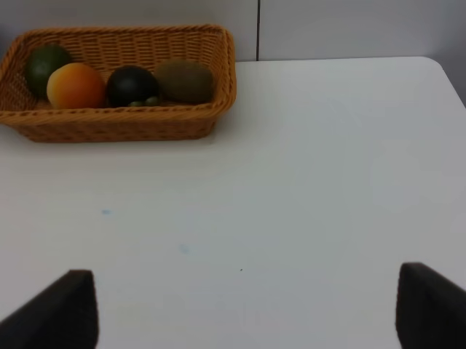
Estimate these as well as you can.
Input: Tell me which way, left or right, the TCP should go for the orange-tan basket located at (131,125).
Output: I'd say left.
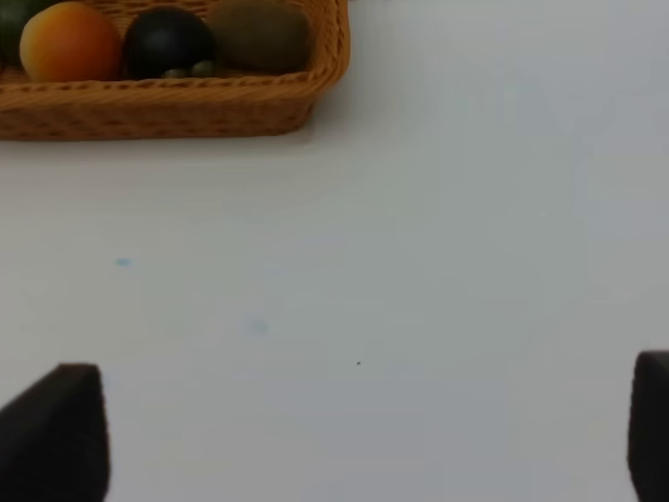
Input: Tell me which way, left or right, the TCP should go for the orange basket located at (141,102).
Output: I'd say left.
